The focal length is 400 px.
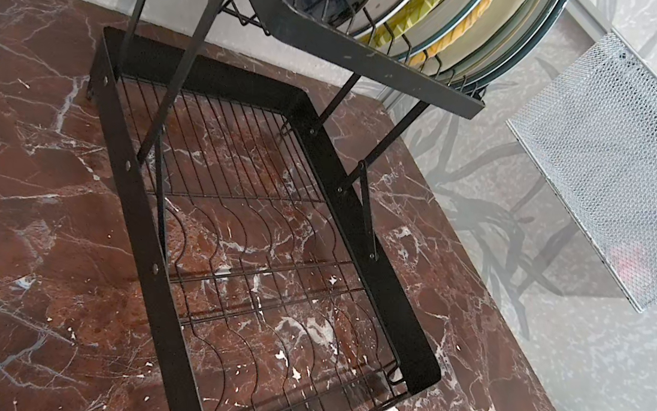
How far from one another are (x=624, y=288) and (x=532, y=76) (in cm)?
40.4

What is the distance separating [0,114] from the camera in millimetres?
352

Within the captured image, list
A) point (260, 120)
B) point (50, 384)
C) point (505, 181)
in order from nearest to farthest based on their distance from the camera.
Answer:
point (50, 384) < point (260, 120) < point (505, 181)

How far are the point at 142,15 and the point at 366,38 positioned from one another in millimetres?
432

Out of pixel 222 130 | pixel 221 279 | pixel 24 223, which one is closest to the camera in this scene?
pixel 24 223

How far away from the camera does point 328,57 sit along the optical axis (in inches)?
10.12

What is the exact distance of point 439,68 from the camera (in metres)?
0.340

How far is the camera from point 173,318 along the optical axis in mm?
275

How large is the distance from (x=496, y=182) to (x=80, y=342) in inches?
30.96

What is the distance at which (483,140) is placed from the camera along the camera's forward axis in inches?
34.53

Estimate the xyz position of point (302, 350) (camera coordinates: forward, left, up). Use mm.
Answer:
(420, 29, -147)

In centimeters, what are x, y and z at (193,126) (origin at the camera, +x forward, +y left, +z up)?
(50.8, 17.2, 9.2)

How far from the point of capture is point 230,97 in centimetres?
55.3

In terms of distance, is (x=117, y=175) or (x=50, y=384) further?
(x=117, y=175)

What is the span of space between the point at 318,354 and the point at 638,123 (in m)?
0.617

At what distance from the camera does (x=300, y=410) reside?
1.239 ft

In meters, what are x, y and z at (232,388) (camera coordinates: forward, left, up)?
(0.345, 0.087, -0.155)

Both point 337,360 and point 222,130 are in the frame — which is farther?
point 222,130

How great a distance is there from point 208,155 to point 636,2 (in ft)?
2.373

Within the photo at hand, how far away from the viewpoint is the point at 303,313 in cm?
45.2

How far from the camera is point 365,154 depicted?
77.7cm

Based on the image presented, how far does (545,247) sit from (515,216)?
0.078 m

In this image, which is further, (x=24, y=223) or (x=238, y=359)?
(x=238, y=359)
